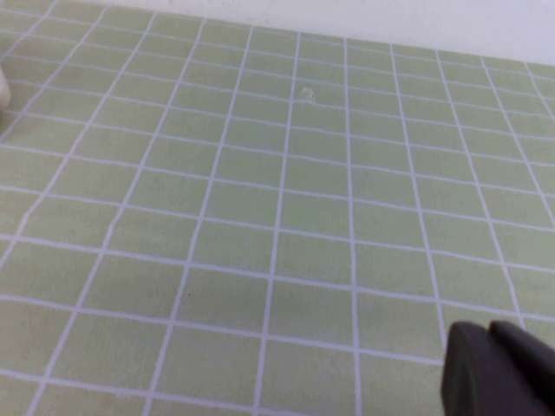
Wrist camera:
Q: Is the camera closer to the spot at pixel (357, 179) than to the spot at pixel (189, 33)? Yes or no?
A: yes
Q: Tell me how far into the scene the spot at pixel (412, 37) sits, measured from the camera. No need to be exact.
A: around 0.57m
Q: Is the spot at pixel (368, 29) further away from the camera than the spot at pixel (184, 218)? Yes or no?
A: yes
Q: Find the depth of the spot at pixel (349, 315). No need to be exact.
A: around 0.31m
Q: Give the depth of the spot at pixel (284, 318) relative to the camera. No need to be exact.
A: around 0.30m
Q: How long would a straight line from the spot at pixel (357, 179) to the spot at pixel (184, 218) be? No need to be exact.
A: around 0.14m
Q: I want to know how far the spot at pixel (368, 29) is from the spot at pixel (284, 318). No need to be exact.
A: around 0.38m
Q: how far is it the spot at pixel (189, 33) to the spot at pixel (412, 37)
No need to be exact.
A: around 0.24m
